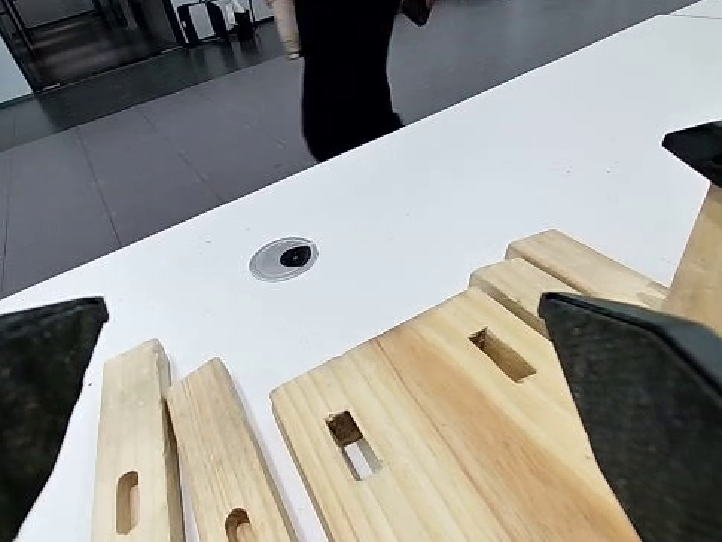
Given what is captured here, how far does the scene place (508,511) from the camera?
0.175 m

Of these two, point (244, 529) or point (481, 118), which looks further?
point (481, 118)

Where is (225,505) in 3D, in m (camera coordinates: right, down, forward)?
(-0.063, 0.108, 0.201)

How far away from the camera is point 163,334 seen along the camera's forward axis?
33.7 cm

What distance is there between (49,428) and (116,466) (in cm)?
18.3

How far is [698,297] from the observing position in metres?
0.213

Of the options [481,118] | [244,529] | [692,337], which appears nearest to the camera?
[692,337]

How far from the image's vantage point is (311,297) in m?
0.346

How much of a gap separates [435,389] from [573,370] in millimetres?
150

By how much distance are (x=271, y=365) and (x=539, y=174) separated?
0.311 meters

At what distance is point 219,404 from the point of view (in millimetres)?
250

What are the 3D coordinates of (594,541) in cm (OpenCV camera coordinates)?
(8.6, 9.9, 16.1)

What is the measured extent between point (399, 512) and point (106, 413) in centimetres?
18.2

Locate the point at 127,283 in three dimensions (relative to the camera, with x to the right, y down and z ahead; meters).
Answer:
(-0.206, 0.012, 0.395)

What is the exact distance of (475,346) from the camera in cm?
24.8

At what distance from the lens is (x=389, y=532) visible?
177 mm

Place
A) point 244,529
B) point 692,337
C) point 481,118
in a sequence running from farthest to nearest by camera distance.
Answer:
point 481,118
point 244,529
point 692,337

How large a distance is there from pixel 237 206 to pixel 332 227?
0.395 ft

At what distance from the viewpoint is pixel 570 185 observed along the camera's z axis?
1.363ft

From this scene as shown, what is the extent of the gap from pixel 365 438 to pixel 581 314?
0.508 feet

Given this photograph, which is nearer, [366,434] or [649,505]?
[649,505]

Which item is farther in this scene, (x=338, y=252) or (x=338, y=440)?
(x=338, y=252)

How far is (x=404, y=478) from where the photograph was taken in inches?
7.61
